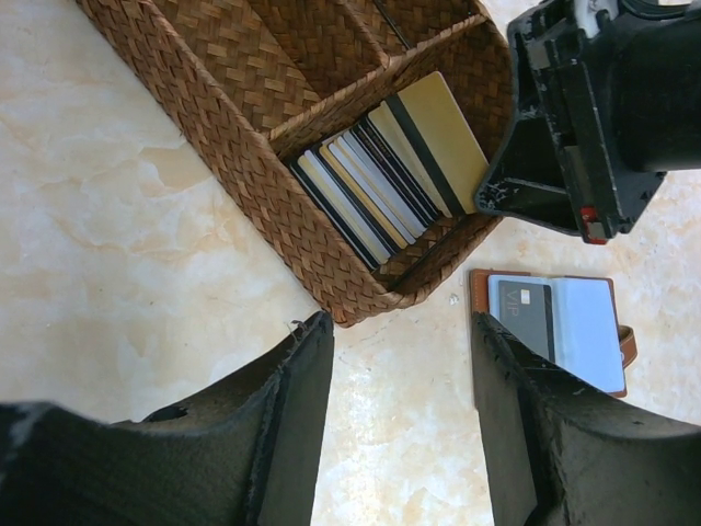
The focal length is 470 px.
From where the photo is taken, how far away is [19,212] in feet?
0.83

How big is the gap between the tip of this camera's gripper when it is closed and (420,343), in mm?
182

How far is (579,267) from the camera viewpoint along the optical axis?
15.68 inches

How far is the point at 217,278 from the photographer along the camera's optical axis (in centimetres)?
28.3

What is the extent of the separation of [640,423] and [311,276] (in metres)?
0.23

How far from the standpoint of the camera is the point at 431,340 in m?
0.33

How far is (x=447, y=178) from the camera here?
1.123ft

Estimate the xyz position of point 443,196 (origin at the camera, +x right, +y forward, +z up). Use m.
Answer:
(0.067, 0.337, 0.048)

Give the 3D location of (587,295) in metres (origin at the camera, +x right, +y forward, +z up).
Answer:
(0.200, 0.380, -0.027)

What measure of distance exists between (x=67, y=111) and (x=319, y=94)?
146 mm

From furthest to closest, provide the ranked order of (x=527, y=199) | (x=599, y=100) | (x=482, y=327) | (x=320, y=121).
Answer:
(x=320, y=121), (x=527, y=199), (x=599, y=100), (x=482, y=327)

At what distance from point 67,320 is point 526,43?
0.811 ft

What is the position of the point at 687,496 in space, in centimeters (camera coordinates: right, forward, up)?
(3.1, 3.9, -2.1)

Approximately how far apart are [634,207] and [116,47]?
284 mm

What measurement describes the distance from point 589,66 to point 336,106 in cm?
14.1

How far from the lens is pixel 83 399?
0.813 feet

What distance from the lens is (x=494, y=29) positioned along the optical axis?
302 millimetres

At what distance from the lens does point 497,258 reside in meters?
0.36

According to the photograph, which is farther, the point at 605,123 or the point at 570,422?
the point at 605,123

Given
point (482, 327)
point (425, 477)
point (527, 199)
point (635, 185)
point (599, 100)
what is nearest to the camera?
point (482, 327)

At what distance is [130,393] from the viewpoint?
0.26 meters

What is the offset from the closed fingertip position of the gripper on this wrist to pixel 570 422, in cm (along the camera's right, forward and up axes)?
(1.5, -8.5, -0.3)

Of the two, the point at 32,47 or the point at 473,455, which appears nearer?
the point at 32,47

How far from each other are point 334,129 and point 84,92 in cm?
14.1

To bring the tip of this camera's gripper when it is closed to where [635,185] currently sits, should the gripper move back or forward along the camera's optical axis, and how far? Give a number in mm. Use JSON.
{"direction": "forward", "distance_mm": 37}

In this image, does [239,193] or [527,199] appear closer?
[527,199]

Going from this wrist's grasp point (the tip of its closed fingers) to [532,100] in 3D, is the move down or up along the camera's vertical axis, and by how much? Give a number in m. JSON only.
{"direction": "up", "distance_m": 0.089}
